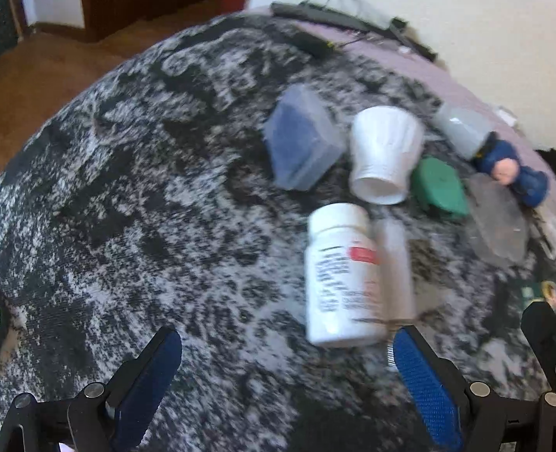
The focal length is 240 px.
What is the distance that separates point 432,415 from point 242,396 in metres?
0.110

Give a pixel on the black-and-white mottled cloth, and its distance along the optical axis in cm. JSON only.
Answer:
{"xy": [153, 201], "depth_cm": 17.3}

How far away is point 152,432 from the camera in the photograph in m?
0.103

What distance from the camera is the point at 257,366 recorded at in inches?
5.39

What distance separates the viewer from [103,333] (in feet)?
0.410

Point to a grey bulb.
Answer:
(462, 129)

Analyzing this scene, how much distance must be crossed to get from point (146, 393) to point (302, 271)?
125 millimetres

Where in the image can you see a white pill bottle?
[338, 275]

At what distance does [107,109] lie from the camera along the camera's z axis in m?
0.207

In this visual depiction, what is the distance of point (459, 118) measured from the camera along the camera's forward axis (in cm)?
20.6

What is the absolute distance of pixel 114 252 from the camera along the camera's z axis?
151 millimetres

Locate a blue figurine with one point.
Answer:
(511, 171)

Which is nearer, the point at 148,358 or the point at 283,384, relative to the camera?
the point at 148,358

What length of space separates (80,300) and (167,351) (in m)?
0.098

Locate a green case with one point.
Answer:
(439,188)

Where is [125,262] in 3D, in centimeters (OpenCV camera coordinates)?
(-10.4, 2.3, 15.0)

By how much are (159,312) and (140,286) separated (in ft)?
0.071

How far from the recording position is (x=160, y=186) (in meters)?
0.180

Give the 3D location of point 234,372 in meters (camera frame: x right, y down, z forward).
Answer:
(-0.027, 0.087, 0.133)

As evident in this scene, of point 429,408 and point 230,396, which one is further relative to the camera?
point 230,396

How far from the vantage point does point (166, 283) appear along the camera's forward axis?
0.491 feet

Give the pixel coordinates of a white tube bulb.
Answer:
[396,272]
